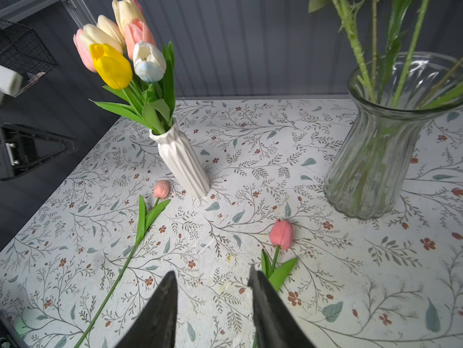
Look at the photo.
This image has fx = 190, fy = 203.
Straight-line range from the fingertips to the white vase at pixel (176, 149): two hundred seventy-one millimetres.
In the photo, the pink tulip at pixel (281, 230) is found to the right of the gripper.
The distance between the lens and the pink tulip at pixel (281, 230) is three hundred twenty-one millimetres.
